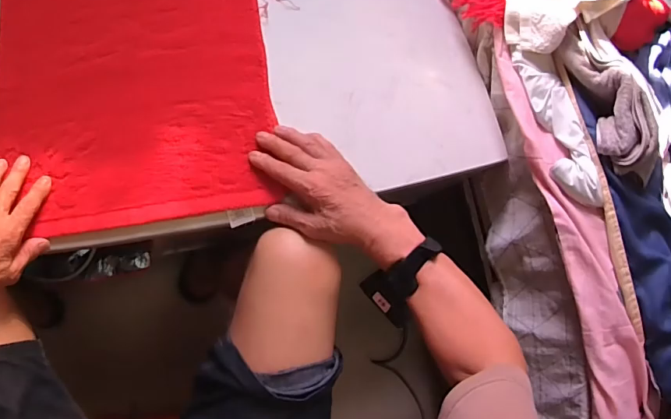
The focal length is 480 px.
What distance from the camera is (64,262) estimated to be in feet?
2.124

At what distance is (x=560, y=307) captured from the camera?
620 millimetres

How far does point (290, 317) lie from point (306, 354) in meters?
0.046

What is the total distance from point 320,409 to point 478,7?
54.1 centimetres

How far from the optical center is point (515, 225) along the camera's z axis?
2.212ft

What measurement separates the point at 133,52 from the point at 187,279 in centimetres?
49.0

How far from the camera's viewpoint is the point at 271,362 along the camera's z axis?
48.4cm

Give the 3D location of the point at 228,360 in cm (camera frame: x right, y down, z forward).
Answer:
(-10.8, 16.8, 50.2)

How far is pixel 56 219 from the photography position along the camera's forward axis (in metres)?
0.428

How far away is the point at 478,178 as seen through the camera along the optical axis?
0.748 m

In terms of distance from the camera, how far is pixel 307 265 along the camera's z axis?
19.79 inches

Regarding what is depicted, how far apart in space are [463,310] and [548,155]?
0.282m

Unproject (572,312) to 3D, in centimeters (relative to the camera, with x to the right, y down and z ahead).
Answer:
(33.6, 14.5, 59.1)

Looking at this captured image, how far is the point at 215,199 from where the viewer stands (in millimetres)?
497

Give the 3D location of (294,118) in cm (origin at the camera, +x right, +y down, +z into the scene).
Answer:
(-4.8, -10.7, 55.8)

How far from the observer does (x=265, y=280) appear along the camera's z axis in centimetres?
50.0
